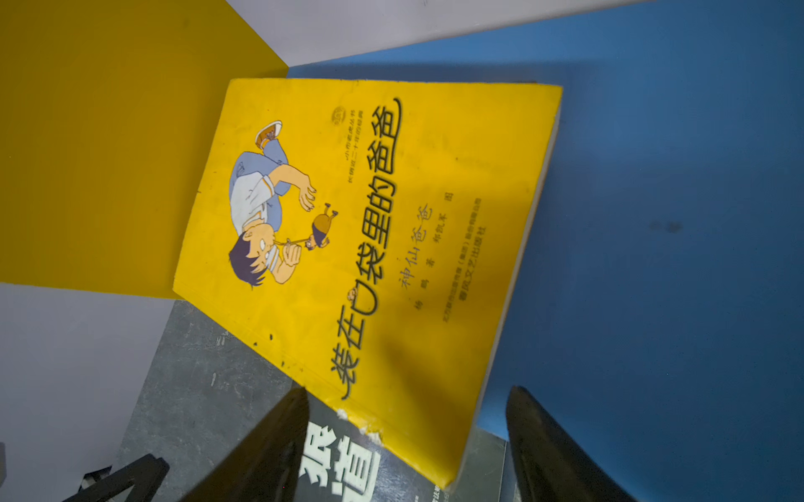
**Question:** How far forward, along the gripper's axis, is the cartoon boy near (x=264, y=176) from the tips of the jaws? [millimetres] Use a full sentence.
**Answer:** The forward offset of the cartoon boy near (x=264, y=176) from the gripper's fingertips along the approach axis is 100 millimetres.

**Question:** You're trying to reach the cartoon boy near (x=264, y=176). Move left or right? Use a full sentence.
**Answer:** The cartoon boy near (x=264, y=176) is positioned to the gripper's left.

**Question:** What vertical correction in the tool frame aligns the tool tip with the cartoon boy near (x=264, y=176)? [millimetres] Use a full sentence.
**Answer:** The end-effector-frame vertical offset from the gripper line to the cartoon boy near (x=264, y=176) comes out to 47 millimetres up.

